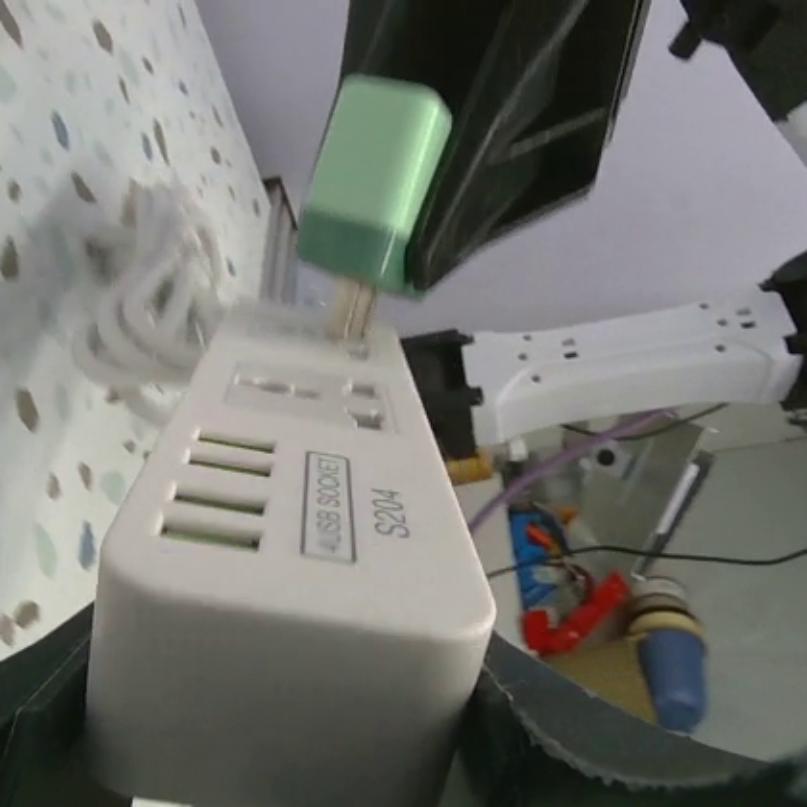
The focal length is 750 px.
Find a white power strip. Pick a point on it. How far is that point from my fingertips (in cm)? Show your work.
Where the fingertips would meet: at (284, 591), depth ≈ 14.8 cm
White power strip: at (294, 604), depth ≈ 7.9 cm
Forward = object depth - fingertip depth = 7.9 - 14.8 = -6.9 cm
Right of the fingertips ≈ 0.5 cm
Down from the fingertips ≈ -1.0 cm
Distance = √(forward² + right² + down²) = √((-6.9)² + 0.5² + (-1.0)²) = 7.0 cm
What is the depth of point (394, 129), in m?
0.178
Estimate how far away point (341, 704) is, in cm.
8.3
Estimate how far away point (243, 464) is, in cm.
10.8
